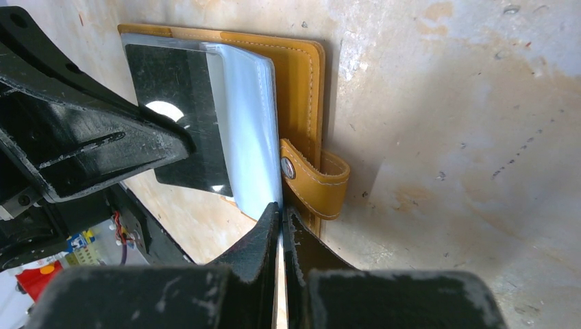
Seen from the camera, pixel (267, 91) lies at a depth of 0.11 metres.
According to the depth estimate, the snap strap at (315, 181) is 0.11 metres from the camera.
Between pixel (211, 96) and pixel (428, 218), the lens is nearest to pixel (428, 218).
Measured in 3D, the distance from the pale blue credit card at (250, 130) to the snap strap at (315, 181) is 0.04 metres.
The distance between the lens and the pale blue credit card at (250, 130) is 0.13 metres.
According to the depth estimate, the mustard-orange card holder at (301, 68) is 0.11 metres from the camera.
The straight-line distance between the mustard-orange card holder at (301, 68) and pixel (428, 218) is 0.07 metres.
